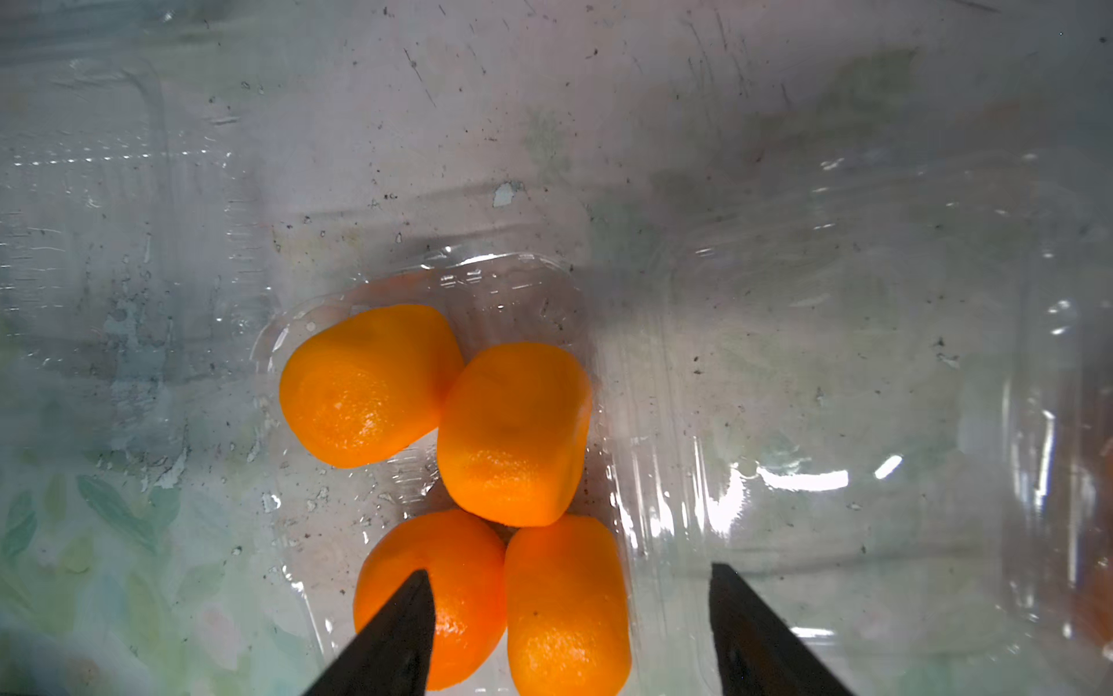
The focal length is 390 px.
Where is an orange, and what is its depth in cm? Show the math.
Position in the image: (365, 385)
Opposite edges: (342, 322), (404, 447)
Span in pixels = √((404 - 342)² + (447 - 322)²) = 140 px
Real span ≈ 5.3 cm
Depth = focal length · real span / span in pixels = 390 · 5.3 / 140 = 14.8 cm
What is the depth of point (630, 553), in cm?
21.8
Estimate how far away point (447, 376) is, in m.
0.17
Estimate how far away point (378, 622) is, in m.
0.08
